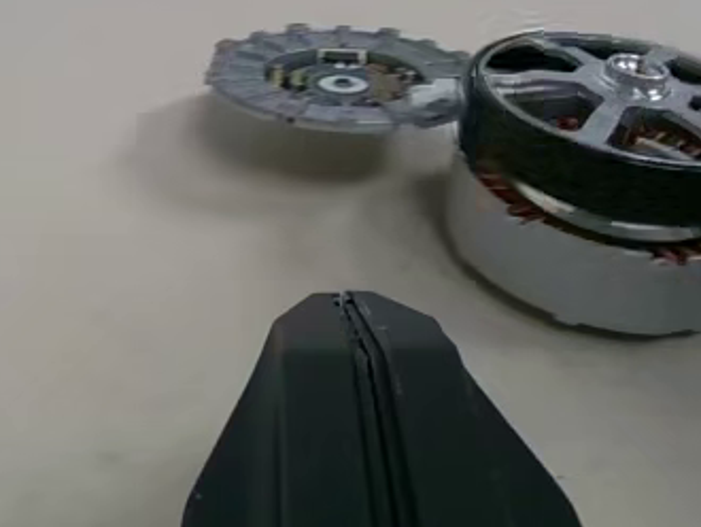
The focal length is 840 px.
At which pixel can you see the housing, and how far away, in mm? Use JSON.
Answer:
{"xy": [619, 260], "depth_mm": 197}

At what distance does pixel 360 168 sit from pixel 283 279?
6.1 cm

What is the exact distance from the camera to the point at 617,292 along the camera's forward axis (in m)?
0.201

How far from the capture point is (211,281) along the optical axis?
0.705ft

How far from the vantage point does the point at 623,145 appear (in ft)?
0.711

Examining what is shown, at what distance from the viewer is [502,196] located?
211 millimetres

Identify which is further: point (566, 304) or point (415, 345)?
point (566, 304)

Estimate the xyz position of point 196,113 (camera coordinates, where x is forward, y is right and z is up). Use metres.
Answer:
(0.285, -0.053, 0.051)

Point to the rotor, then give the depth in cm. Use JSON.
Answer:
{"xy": [631, 120], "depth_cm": 22.1}

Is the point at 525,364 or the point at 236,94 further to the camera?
the point at 236,94

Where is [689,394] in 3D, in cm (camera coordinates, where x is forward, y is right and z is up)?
(19.8, 7.6, -3.0)

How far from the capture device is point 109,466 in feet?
0.539

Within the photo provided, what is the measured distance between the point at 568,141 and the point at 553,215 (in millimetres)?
19

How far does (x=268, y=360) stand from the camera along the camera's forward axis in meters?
0.080

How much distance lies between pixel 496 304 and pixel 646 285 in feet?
0.122

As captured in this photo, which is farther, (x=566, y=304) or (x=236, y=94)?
(x=236, y=94)

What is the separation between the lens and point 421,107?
0.820 ft

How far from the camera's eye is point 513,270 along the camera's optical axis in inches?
8.30
